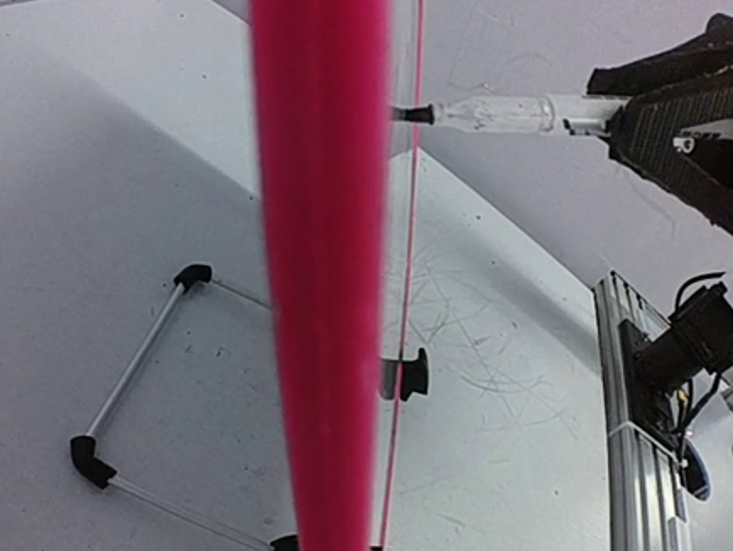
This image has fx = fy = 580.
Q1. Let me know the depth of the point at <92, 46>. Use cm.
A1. 47.3 centimetres.

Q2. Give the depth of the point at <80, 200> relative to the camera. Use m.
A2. 0.338 metres.

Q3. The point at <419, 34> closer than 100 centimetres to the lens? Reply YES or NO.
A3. YES.

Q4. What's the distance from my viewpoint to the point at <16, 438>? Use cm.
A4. 21.7 centimetres.

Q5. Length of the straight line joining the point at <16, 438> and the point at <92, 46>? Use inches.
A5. 15.8 inches.

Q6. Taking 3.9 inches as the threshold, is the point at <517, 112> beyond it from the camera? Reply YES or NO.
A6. YES.

